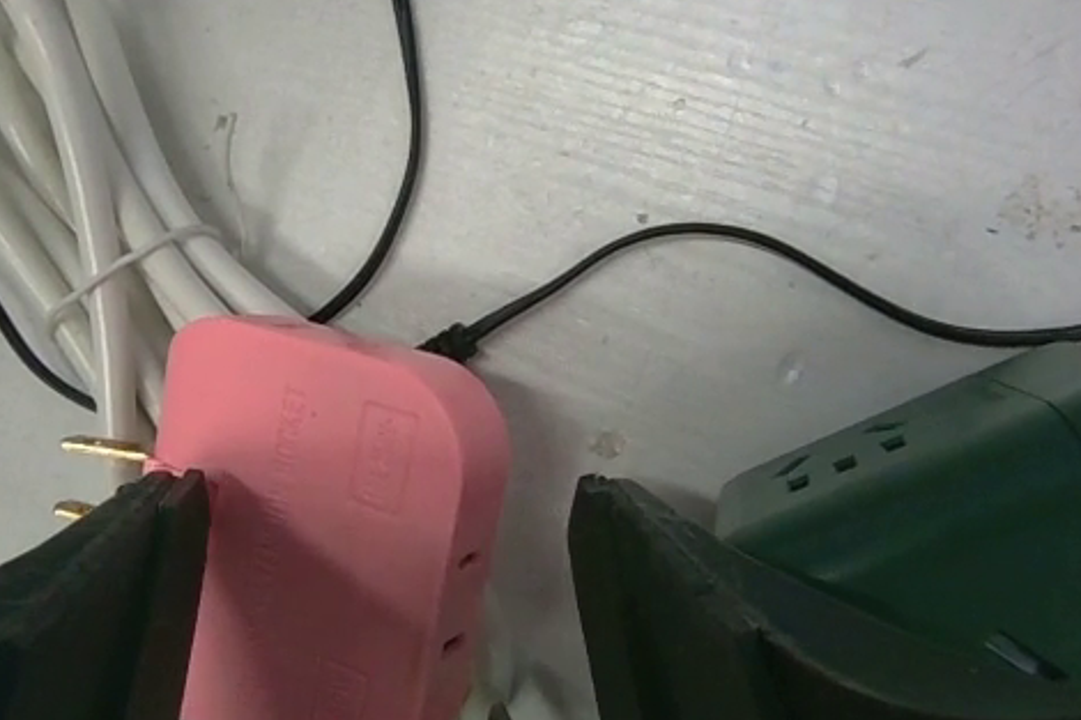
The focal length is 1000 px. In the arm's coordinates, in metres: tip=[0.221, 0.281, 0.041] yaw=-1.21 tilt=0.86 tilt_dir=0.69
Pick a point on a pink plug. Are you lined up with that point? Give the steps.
Pink plug: at (341, 429)
Spot straight below the gripper: (384, 491)
Error right in the image: about -0.003 m
Error up in the image: about 0.010 m
Image right, in the arm's axes = (cos(yaw), sin(yaw)) = (cos(-1.21), sin(-1.21)) = (0.353, -0.936)
Image up, in the arm's axes = (-sin(yaw), cos(yaw)) = (0.936, 0.353)
Move = error right * image right + error up * image up = -0.003 * (0.353, -0.936) + 0.010 * (0.936, 0.353) = (0.008, 0.006) m
New position = tip + move = (0.221, 0.281) + (0.008, 0.006) = (0.229, 0.287) m
Length of the move = sqrt(0.008^2 + 0.006^2) = 0.010 m
Lined up (within 0.02 m)? 0.010 < 0.02, so yes
